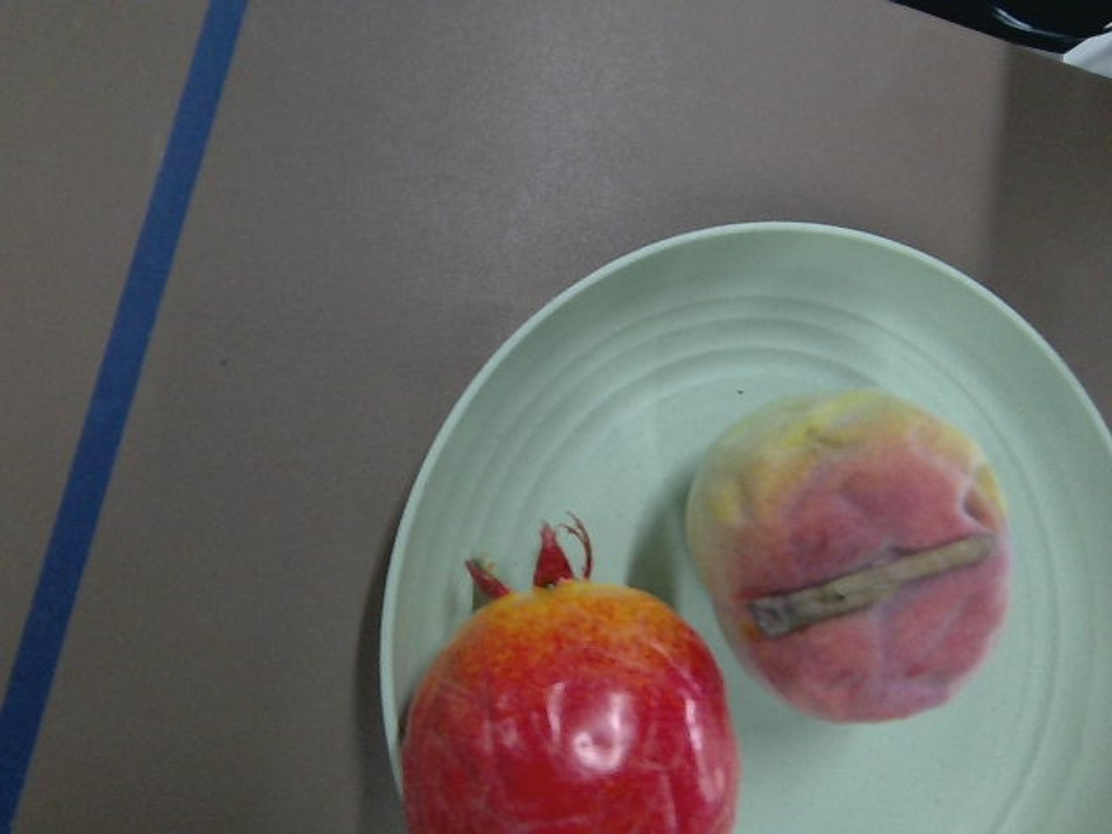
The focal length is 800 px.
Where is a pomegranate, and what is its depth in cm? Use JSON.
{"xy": [569, 713], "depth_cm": 16.2}
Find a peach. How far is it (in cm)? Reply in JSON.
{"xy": [847, 522], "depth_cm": 18.3}
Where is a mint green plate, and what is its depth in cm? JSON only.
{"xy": [593, 416], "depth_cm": 23.2}
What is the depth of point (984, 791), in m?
0.245
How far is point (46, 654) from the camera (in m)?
0.206
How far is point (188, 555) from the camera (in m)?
0.215
